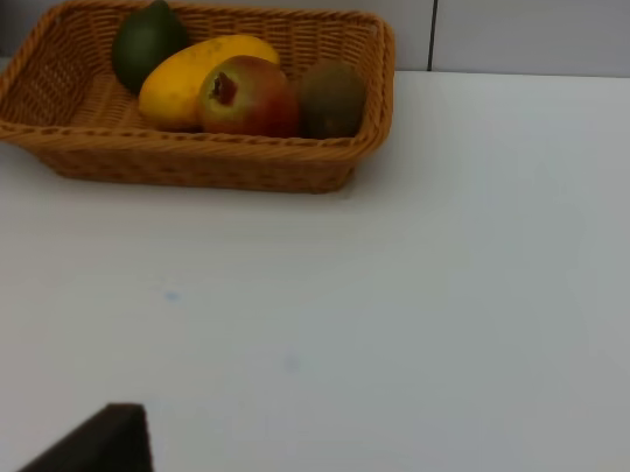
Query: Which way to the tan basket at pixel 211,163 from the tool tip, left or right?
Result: left
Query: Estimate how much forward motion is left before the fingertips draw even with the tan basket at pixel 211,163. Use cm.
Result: It's 41.0 centimetres.
